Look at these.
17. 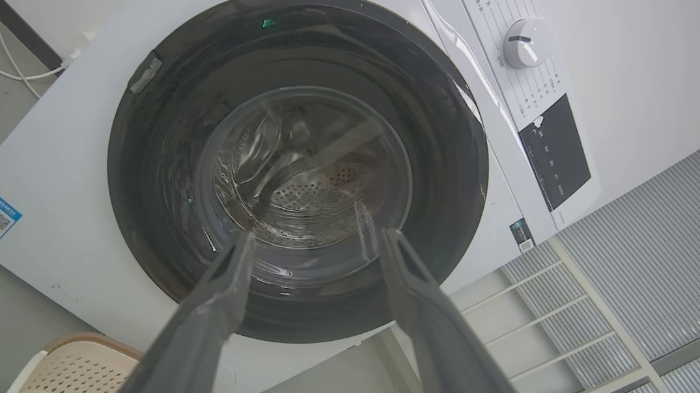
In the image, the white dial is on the right.
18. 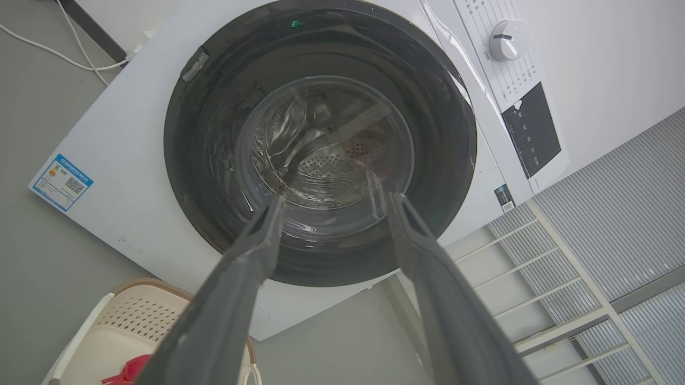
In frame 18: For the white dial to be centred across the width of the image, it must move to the left.
